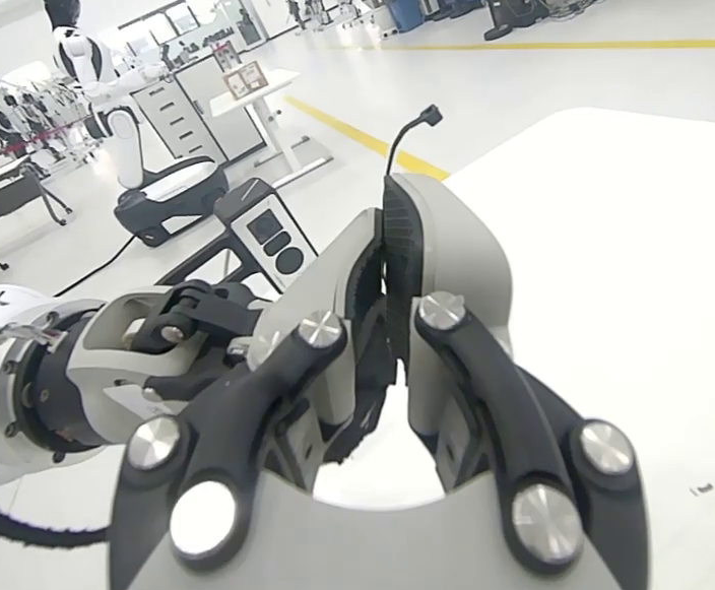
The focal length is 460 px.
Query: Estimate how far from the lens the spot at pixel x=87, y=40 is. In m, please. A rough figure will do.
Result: 2.27 m.
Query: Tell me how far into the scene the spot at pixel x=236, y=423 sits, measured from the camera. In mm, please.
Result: 78 mm.
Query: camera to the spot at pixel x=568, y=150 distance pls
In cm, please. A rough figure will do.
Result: 59 cm.
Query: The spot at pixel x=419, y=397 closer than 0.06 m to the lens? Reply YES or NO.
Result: NO.
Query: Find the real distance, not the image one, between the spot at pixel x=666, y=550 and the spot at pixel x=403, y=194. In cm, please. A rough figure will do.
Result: 28 cm.
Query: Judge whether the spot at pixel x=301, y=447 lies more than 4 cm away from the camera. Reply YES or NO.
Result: YES.
